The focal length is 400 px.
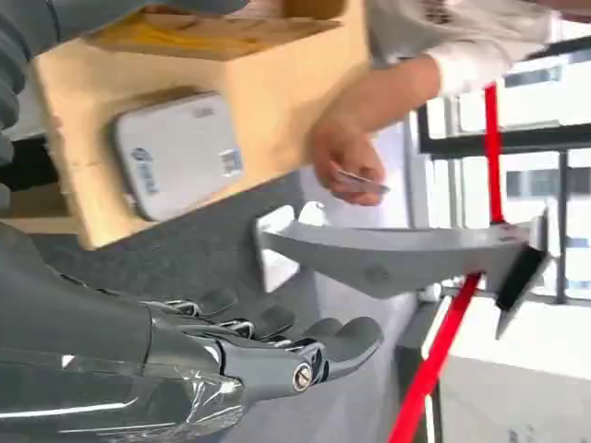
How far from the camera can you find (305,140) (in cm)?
53.9

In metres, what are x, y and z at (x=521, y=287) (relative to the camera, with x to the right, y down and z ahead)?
(0.640, 0.188, 1.153)

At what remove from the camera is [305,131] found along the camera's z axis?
0.54 m

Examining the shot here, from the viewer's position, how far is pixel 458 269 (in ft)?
4.33

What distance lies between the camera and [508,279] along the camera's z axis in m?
1.25

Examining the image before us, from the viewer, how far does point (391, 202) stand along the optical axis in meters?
3.10

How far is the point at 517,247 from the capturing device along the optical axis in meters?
1.20

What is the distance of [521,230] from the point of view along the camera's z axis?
1.25 m

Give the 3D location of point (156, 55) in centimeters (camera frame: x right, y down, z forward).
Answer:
(-11.9, -14.2, 33.6)

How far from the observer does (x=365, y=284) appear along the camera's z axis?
5.014ft

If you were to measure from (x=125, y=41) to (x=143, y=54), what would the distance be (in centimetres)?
4.2

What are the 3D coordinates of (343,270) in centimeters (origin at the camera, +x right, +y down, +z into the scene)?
(18.2, 19.2, 155.9)

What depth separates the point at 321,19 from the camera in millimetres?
339
